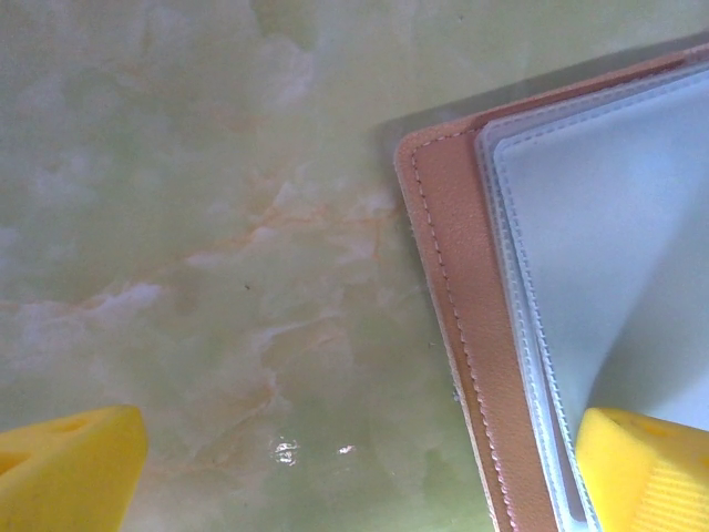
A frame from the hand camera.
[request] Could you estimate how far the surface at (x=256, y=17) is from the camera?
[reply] 9.3 centimetres.
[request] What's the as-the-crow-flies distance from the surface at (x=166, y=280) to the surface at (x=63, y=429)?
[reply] 3.5 centimetres.
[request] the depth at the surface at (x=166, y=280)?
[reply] 10.0 centimetres.
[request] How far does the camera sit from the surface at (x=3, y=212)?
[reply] 9.9 centimetres.
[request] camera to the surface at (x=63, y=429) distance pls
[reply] 7.9 centimetres.
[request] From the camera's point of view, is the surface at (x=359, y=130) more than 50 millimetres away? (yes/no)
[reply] Yes.
